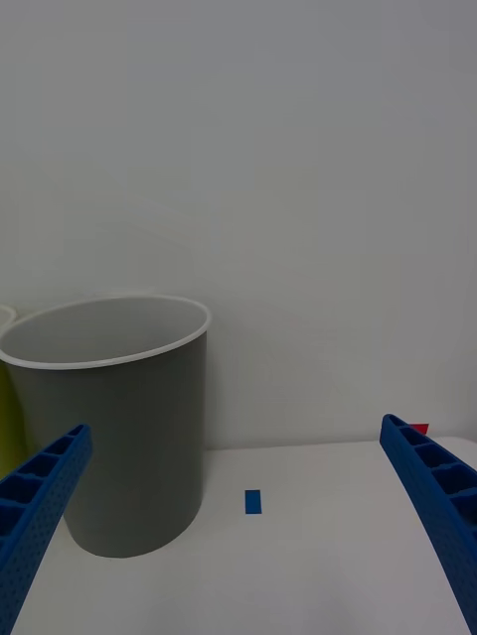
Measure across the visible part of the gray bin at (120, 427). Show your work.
True size: about 28.1 cm
Edges: (105, 298), (105, 556)
Size in pixels = 556 - 298 = 258 px
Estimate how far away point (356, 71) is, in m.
0.411
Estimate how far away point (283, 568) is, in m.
0.378
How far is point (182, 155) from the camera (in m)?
0.433
